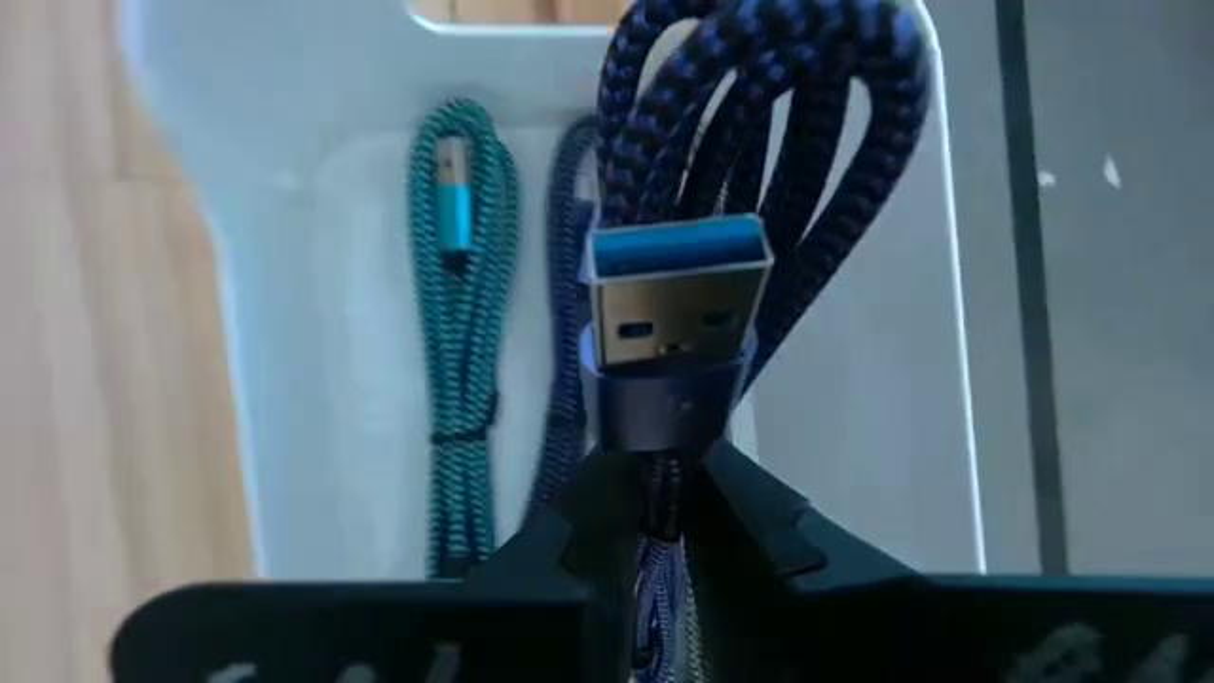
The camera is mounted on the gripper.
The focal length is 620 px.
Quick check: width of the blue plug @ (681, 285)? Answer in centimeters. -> Probably around 1.8 centimeters.
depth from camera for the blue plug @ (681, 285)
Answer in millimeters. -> 62 millimeters.
